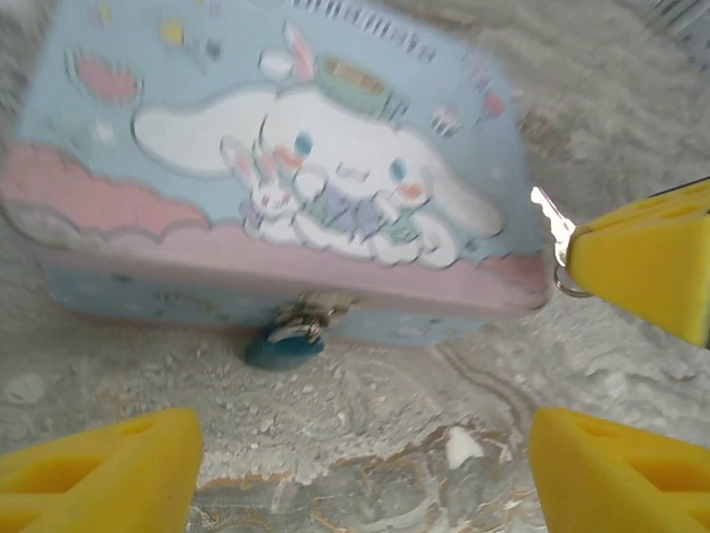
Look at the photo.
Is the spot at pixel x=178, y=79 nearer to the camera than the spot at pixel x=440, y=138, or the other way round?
The nearer one is the spot at pixel x=178, y=79.
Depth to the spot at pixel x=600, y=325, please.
About 29.3 centimetres.
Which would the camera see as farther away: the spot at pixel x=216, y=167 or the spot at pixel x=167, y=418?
The spot at pixel x=216, y=167.
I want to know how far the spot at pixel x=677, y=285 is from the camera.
It's roughly 11.3 centimetres from the lens.
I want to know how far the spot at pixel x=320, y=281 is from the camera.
The camera is 12.4 centimetres from the spot at pixel x=320, y=281.
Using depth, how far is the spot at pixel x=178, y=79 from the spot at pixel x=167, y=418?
My estimate is 9.7 centimetres.
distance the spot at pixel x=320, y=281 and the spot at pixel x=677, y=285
Looks like 9.4 centimetres.
